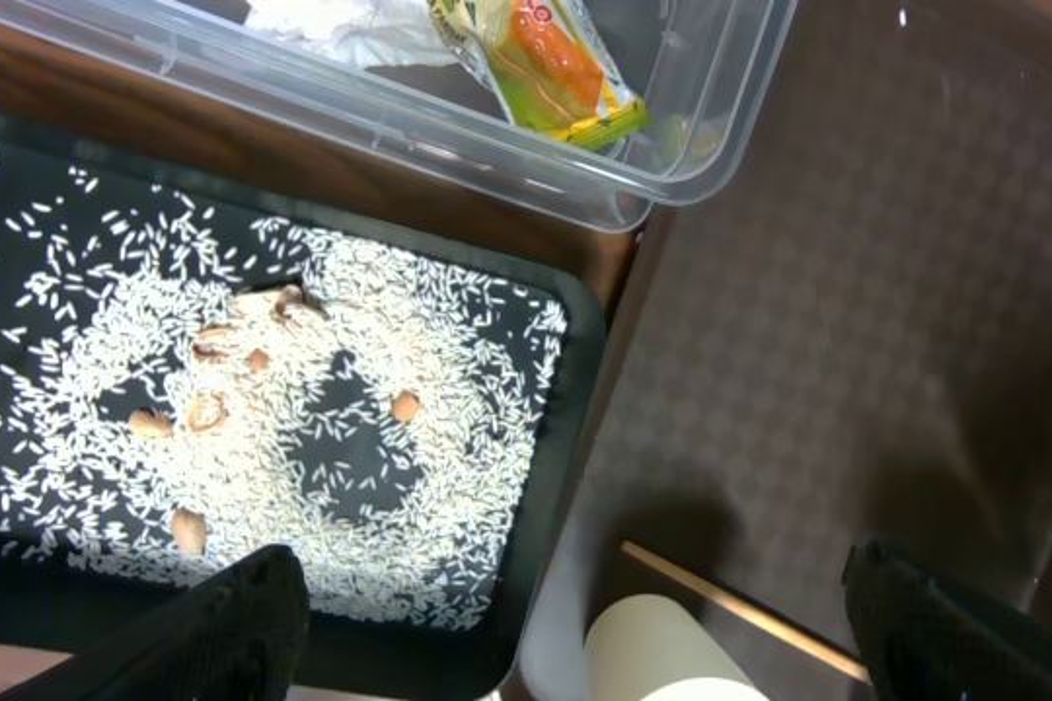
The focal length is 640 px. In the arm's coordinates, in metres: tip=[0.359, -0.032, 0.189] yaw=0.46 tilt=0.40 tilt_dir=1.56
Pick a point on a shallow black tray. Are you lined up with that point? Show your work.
Shallow black tray: pixel (36, 606)
Spot straight below the gripper: (486, 381)
Offset right in the image ≈ -0.183 m
Offset up in the image ≈ -0.089 m
Image right, in the arm's axes = (cos(yaw), sin(yaw)) = (cos(0.46), sin(0.46)) = (0.896, 0.444)
Image up, in the arm's axes = (-sin(yaw), cos(yaw)) = (-0.444, 0.896)
Move = offset right · image right + offset up · image up = -0.183 · (0.896, 0.444) + (-0.089) · (-0.444, 0.896) = (-0.124, -0.161) m
Target = tip + move = (0.359, -0.032) + (-0.124, -0.161) = (0.235, -0.193) m
Distance to move = √((-0.124)² + (-0.161)²) = 0.203 m
Lined up (within 0.02 m)? 0.203 ≥ 0.02, so no
